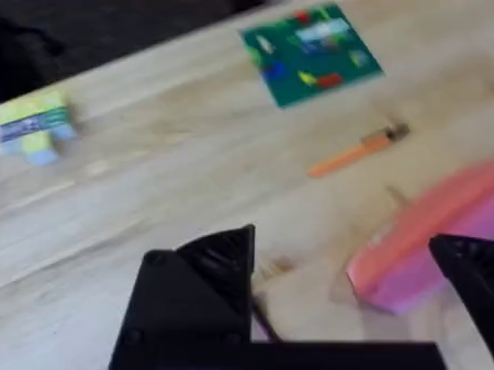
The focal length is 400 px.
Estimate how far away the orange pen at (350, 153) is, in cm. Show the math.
Real size ≈ 14.1 cm
Edge pixels: (308, 172), (407, 128)
Size in the image = √((407 - 308)² + (172 - 128)²) = 108 px
Distance = focal length · real size / size in the image = 400 · 14.1 / 108 = 52.2 cm
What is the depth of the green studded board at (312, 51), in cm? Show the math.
Real size ≈ 14.9 cm
Edge pixels: (261, 69), (358, 36)
Size in the image = √((358 - 261)² + (69 - 36)²) = 102 px
Distance = focal length · real size / size in the image = 400 · 14.9 / 102 = 58.4 cm
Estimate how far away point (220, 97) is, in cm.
54.4
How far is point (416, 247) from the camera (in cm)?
36.7
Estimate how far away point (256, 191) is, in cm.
48.9
